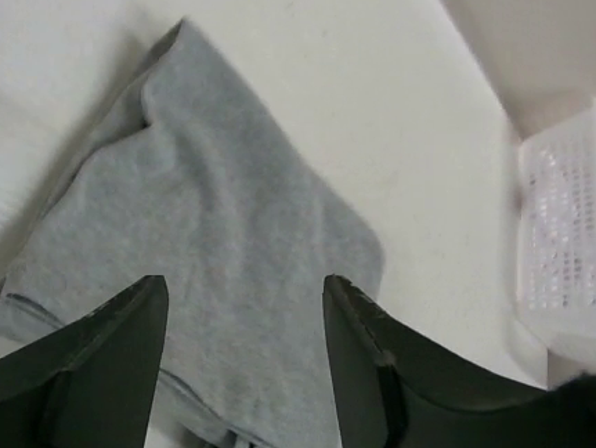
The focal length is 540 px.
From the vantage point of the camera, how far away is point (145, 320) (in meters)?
0.129

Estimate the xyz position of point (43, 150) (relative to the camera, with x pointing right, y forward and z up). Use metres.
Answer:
(-0.103, 0.212, 0.030)

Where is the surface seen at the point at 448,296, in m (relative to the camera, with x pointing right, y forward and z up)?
(0.146, 0.537, -0.071)

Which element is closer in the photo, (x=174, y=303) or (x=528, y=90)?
(x=174, y=303)

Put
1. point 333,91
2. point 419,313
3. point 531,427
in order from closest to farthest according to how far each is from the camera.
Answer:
point 531,427 → point 333,91 → point 419,313

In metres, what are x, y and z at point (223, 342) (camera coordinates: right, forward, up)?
(-0.036, 0.254, -0.056)

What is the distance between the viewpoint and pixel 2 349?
19.1 centimetres

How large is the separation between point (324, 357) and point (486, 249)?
0.395 meters

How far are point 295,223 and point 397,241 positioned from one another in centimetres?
18.5

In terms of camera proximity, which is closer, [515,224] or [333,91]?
[333,91]

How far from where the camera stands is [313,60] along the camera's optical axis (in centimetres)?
38.2

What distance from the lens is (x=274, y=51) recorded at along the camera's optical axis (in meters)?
0.345

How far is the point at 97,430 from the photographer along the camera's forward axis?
92 millimetres

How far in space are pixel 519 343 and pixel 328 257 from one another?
0.494 meters

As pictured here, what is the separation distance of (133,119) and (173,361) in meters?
0.107

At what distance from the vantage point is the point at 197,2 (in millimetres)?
292

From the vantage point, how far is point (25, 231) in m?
0.203

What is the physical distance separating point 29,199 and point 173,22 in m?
0.126

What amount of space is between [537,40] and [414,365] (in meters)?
0.708

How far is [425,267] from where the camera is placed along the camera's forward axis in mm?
498

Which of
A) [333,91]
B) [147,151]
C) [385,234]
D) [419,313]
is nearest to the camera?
[147,151]

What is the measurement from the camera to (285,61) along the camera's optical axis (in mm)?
355

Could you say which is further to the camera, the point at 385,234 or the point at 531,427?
the point at 385,234
